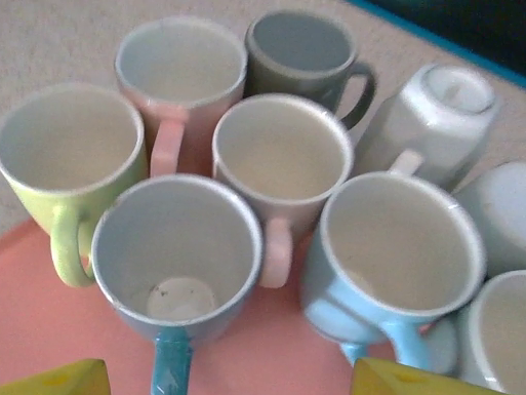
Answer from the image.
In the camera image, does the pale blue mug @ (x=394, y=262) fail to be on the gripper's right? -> no
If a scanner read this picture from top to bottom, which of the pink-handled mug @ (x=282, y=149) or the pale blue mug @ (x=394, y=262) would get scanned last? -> the pale blue mug
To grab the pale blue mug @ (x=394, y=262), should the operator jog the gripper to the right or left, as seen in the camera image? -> right
